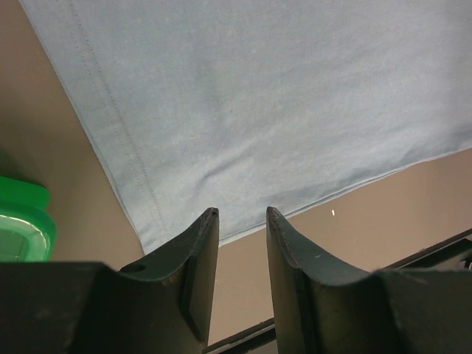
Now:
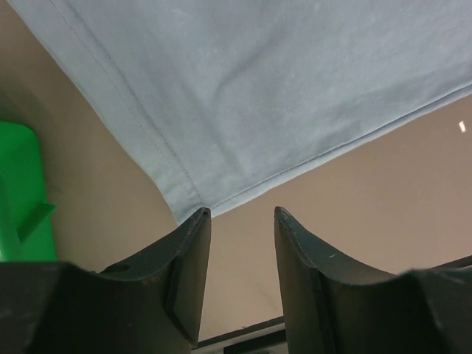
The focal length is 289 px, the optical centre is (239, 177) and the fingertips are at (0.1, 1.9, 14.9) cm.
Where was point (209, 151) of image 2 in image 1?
[186, 217]
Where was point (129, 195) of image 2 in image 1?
[114, 246]
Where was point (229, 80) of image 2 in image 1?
[212, 174]
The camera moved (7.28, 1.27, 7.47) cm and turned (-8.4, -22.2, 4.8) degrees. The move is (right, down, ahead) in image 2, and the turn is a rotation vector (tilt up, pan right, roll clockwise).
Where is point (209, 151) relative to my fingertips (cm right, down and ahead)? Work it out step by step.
In image 1: (186, 217)
Lens distortion: small
With the camera's turn undone = (186, 217) rotated by (8.4, 22.2, -4.8) degrees = (301, 174)
Parallax in x = 301 - 209 = 92 px
Pixels from centre = 301 - 239 = 62 px
Depth = (focal length × move right - pixels from centre × move ahead) / parallax = (289 × 7.28 - 62 × 7.47) / 92 = (2103.92 - 463.14) / 92 = 1640.78 / 92 = 17.8 cm
Right of the camera = (x - centre x) × depth / focal length = (209 - 239) × 17.8 / 289 = -1.8 cm
Down from the camera = (y - centre y) × depth / focal length = (151 - 177) × 17.8 / 289 = -1.6 cm
Offset = (right, down, depth) - fingertips = (-1.8, -1.6, 17.8) - (0.1, 1.9, 14.9) = (-1.9, -3.5, 2.9) cm
If I closed now, would that point be between the fingertips? no
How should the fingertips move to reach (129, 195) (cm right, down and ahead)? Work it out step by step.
In image 1: (114, 246)
Lens distortion: small
With the camera's turn undone = (114, 246) rotated by (8.4, 22.2, -4.8) degrees = (238, 203)
Parallax in x = 238 - 129 = 109 px
Pixels from centre = 238 - 239 = -1 px
Depth = (focal length × move right - pixels from centre × move ahead) / parallax = (289 × 7.28 - (-1) × 7.47) / 109 = (2103.92 - (-7.47)) / 109 = 2111.39 / 109 = 19.4 cm
Right of the camera = (x - centre x) × depth / focal length = (129 - 239) × 19.4 / 289 = -7.4 cm
Down from the camera = (y - centre y) × depth / focal length = (195 - 177) × 19.4 / 289 = 1.2 cm
Offset = (right, down, depth) - fingertips = (-7.4, 1.2, 19.4) - (0.1, 1.9, 14.9) = (-7.5, -0.7, 4.5) cm
If I closed now, would that point be between the fingertips? no
